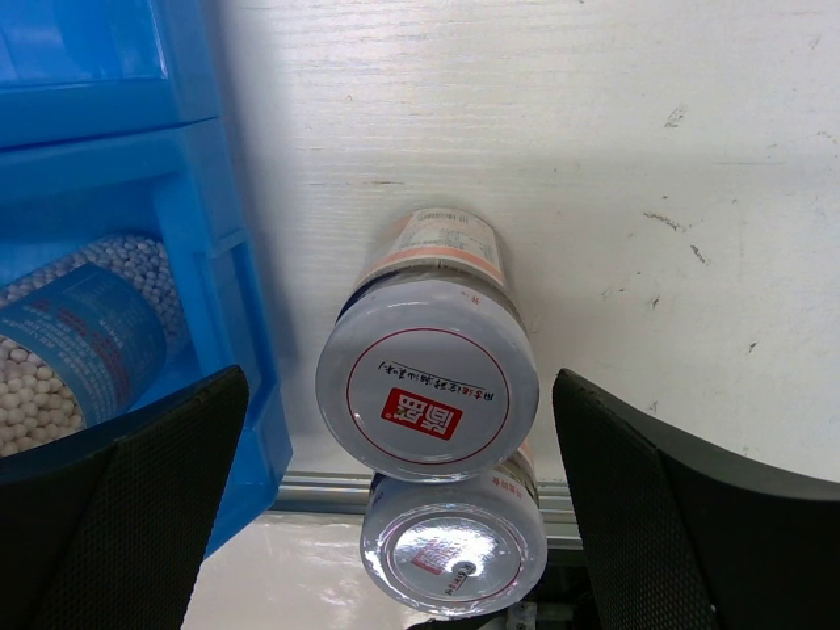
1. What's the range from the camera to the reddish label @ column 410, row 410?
14.1 centimeters.
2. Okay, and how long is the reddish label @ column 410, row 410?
2.1 centimeters.
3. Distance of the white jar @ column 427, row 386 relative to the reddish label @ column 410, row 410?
0.9 centimeters.
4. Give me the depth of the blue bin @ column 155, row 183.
15.5 centimeters.
